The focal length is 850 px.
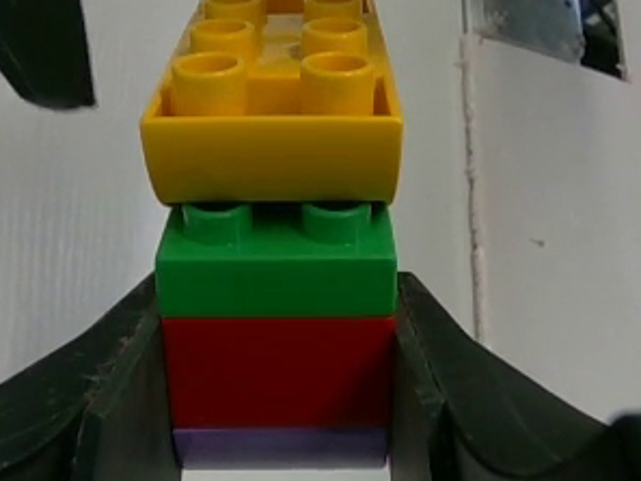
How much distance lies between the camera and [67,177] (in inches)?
14.04

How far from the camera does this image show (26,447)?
2.93 inches

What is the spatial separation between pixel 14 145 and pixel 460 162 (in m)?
0.233

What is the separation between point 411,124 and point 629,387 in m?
0.191

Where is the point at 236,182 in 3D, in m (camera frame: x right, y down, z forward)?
(-0.011, -0.007, 0.107)

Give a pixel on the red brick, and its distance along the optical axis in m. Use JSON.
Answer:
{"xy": [279, 369], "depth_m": 0.119}

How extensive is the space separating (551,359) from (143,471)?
0.380 m

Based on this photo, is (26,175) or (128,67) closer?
(26,175)

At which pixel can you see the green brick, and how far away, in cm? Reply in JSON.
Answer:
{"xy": [279, 268], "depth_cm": 11.0}

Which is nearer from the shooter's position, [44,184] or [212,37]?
[212,37]

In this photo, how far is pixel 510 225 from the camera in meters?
0.465

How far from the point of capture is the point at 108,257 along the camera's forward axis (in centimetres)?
35.7

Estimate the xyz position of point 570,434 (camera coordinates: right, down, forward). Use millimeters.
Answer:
(23, 18, 78)

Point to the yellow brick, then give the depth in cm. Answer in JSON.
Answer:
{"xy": [273, 100], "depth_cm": 10.8}

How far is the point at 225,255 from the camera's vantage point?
0.358ft

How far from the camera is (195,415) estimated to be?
123mm

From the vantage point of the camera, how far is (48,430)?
8.0 cm

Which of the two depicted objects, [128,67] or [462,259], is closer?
[128,67]

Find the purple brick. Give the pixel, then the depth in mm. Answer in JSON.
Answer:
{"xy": [279, 447], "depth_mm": 127}

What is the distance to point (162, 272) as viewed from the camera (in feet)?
0.363

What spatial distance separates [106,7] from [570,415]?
348 millimetres
